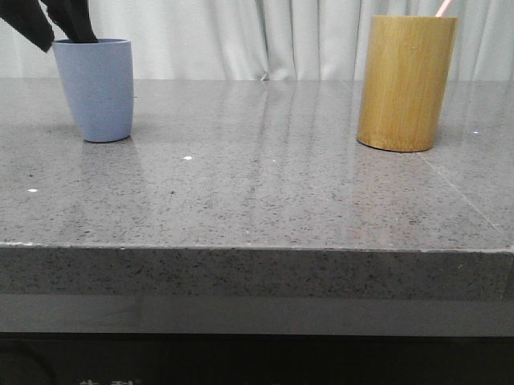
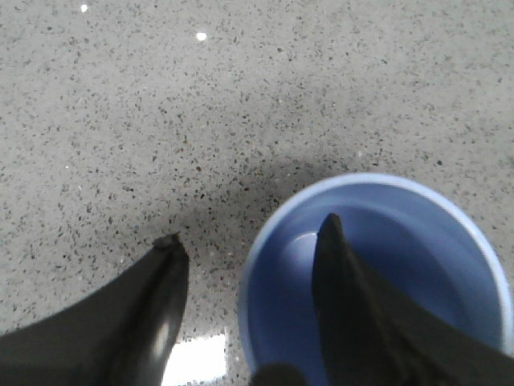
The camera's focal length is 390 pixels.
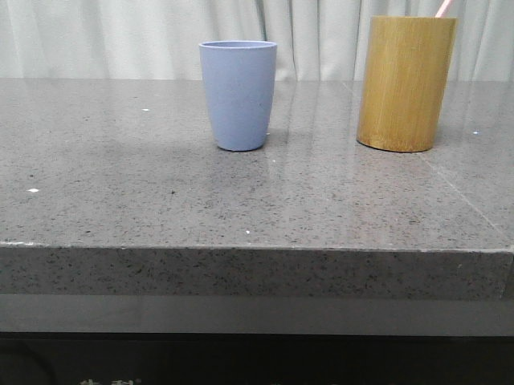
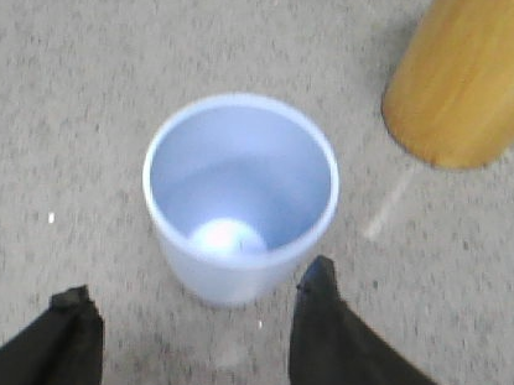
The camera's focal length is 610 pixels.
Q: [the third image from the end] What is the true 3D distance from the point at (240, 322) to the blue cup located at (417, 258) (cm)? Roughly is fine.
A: 7 centimetres.
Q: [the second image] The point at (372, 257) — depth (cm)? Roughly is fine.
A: 17 centimetres.
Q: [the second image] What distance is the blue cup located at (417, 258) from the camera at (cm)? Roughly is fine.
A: 15 centimetres.
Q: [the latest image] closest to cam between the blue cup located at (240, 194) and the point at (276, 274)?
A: The point at (276, 274).
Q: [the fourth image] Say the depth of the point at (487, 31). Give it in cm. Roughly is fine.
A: 29 centimetres.
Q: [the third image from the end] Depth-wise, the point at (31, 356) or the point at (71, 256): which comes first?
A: The point at (31, 356).
